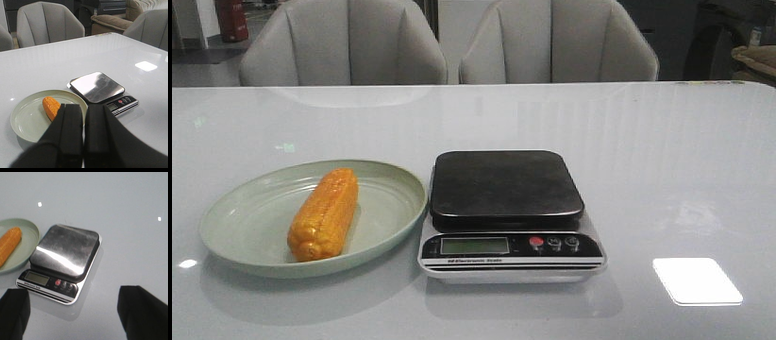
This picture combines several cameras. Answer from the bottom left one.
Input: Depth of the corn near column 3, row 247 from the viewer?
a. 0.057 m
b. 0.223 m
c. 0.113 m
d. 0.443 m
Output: d
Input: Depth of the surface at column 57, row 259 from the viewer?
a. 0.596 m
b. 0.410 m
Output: b
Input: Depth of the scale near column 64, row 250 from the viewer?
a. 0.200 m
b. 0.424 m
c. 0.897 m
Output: b
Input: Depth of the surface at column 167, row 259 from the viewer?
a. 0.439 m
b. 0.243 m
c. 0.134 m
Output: a
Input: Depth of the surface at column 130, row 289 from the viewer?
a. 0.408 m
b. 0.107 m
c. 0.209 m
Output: b
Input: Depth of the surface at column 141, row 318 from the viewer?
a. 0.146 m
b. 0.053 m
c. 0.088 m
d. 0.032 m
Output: c
